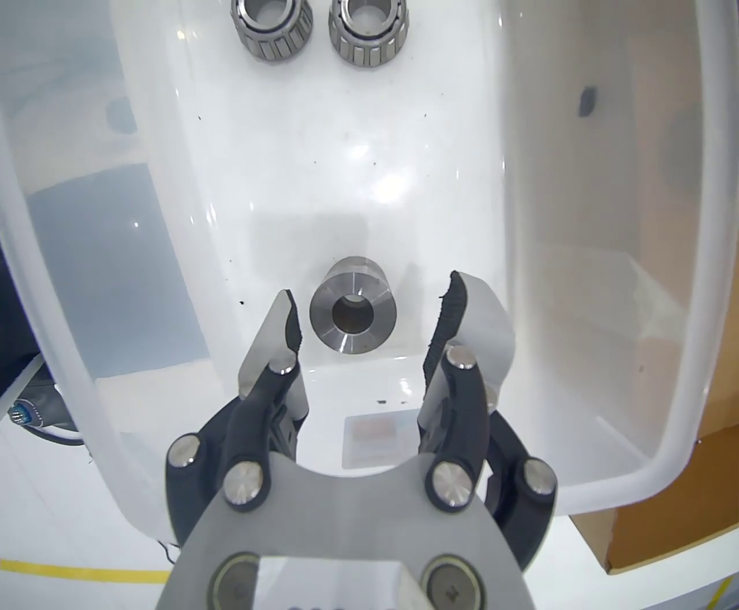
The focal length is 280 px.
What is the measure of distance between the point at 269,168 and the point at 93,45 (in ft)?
0.401

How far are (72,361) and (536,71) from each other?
0.700ft

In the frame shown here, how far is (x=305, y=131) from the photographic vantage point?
146mm

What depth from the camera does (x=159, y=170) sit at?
0.153m

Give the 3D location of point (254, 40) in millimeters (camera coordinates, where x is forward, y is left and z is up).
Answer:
(124, 51, 121)

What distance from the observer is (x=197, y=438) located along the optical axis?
7.2 centimetres

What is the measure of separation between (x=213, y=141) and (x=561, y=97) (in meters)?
0.169

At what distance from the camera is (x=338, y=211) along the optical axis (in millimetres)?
157

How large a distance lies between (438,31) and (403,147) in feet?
0.191

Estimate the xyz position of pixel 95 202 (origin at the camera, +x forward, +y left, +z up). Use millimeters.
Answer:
(159, 162, 56)

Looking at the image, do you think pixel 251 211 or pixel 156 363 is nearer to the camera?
pixel 251 211

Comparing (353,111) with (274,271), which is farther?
(274,271)

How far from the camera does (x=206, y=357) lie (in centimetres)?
18.4

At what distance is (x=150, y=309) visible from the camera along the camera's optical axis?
0.177 meters

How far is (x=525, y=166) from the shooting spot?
13.7 cm

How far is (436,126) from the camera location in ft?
0.470

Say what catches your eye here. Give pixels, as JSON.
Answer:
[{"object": "clear bin", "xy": [693, 289]}]

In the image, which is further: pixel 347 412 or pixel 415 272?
pixel 347 412
